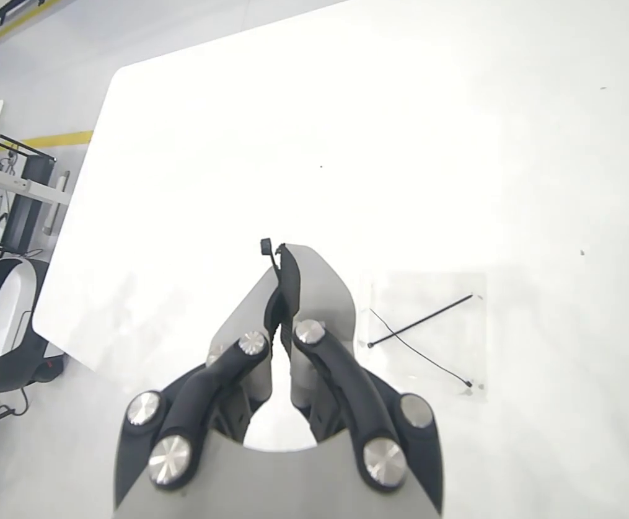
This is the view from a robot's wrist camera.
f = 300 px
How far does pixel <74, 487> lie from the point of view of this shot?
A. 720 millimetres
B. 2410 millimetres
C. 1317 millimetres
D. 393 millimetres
C
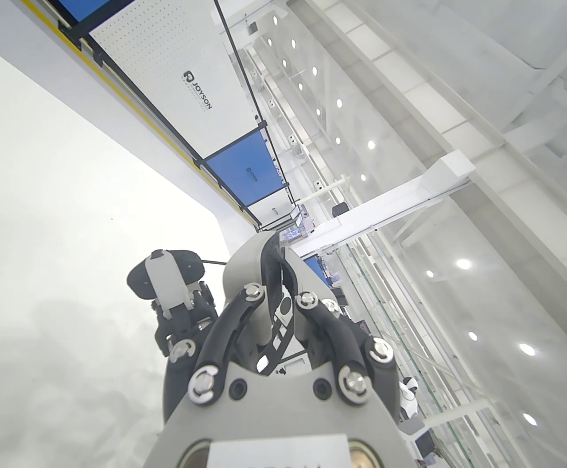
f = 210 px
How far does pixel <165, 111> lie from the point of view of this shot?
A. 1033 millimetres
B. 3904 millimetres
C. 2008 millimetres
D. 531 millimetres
C
